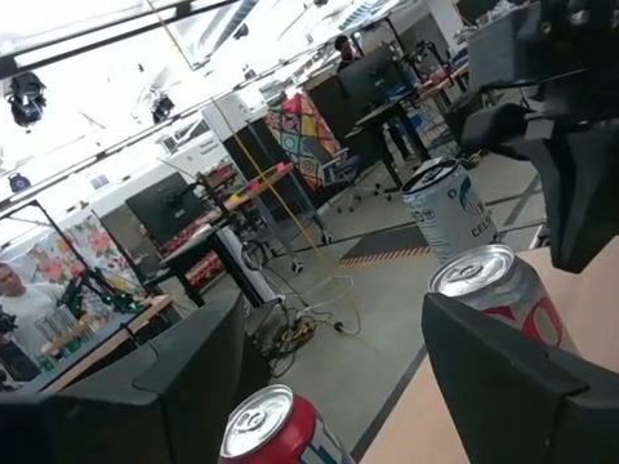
How far ahead, along the approach direction, is the silver can at (x=449, y=212) from the gripper fingers? Answer: 23.4 cm
lateral offset of the silver can at (x=449, y=212) from the gripper fingers? Answer: right by 11.5 cm
